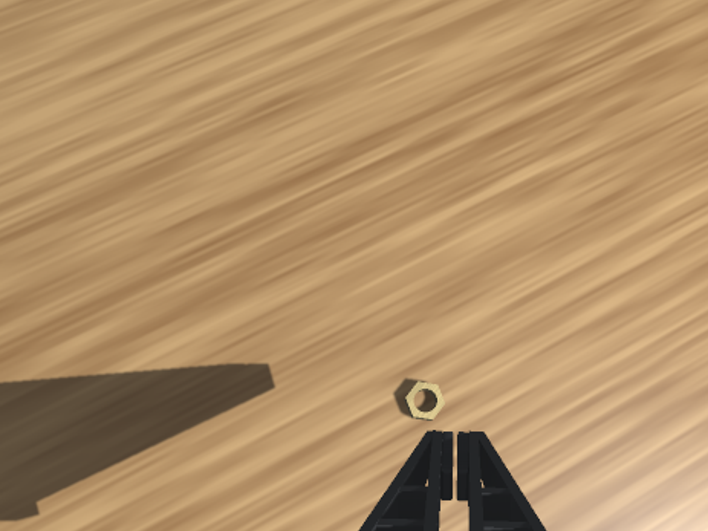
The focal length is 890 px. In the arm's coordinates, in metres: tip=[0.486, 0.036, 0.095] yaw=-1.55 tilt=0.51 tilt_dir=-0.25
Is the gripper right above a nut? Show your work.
Nut: at (433, 392)
Going straight down, the gripper lands at: (416, 461)
Offset right in the image ≈ 0.003 m
Offset up in the image ≈ 0.019 m
Image right, in the arm's axes = (cos(yaw), sin(yaw)) = (cos(-1.55), sin(-1.55)) = (0.021, -1.000)
Image up, in the arm's axes = (-sin(yaw), cos(yaw)) = (1.000, 0.021)
Move = offset right × image right + offset up × image up = 0.003 × (0.021, -1.000) + 0.019 × (1.000, 0.021) = (0.019, -0.003) m
New position = tip + move = (0.486, 0.036) + (0.019, -0.003) = (0.505, 0.033) m
Length of the move = √(0.019² + (-0.003)²) = 0.019 m
Lined up (within 0.02 m)? 0.019 < 0.02, so yes
